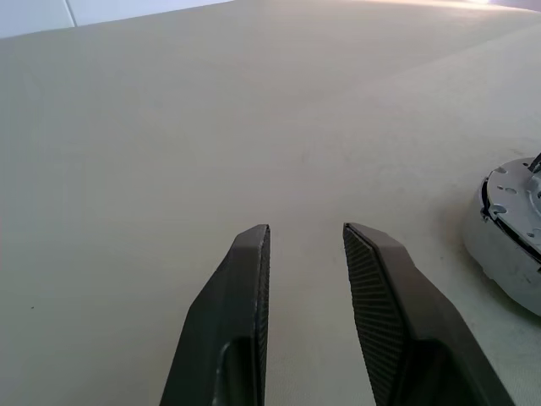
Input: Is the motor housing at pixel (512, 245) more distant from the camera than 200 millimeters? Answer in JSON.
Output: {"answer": false}
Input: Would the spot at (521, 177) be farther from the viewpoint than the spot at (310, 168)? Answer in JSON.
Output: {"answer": false}
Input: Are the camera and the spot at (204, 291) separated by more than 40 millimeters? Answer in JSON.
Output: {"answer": true}
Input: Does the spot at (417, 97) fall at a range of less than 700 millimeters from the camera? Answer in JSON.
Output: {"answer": true}
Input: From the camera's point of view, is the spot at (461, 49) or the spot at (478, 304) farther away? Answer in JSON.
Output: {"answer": "spot at (461, 49)"}
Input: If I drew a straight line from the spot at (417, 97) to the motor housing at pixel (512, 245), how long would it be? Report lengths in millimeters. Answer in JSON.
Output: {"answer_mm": 195}
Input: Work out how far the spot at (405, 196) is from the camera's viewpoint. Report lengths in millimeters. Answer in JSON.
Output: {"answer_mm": 200}
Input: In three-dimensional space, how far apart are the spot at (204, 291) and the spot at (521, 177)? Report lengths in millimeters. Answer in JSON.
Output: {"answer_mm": 179}
